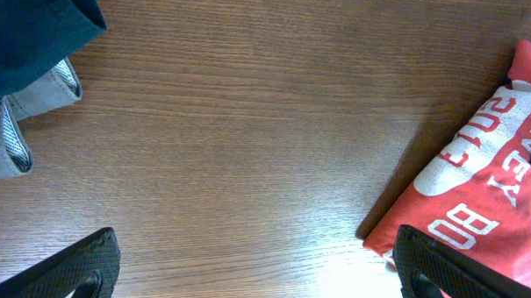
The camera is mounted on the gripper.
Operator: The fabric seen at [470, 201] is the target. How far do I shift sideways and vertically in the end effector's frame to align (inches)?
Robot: right: 7.7 and down: 3.6
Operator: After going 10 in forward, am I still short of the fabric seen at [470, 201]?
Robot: No.
